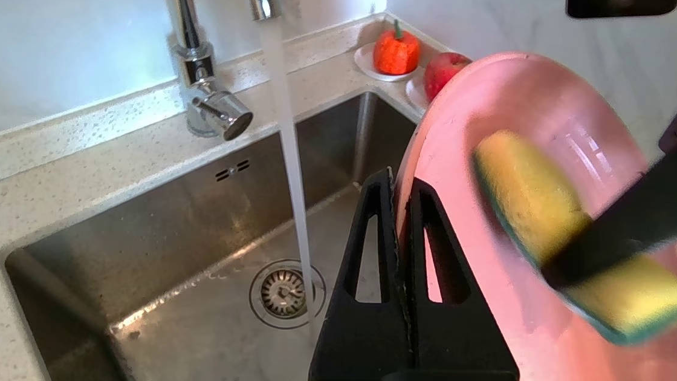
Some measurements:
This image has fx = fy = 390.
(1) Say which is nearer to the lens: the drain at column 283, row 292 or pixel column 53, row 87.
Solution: pixel column 53, row 87
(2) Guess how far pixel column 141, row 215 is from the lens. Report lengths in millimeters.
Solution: roughly 500 millimeters
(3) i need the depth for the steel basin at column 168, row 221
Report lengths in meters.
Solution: roughly 0.535 meters
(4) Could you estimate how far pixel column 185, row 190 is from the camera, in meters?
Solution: roughly 0.523 meters
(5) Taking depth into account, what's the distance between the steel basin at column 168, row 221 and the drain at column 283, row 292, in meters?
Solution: roughly 0.221 meters
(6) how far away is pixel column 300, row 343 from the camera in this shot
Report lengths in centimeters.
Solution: roughly 60.1 centimeters
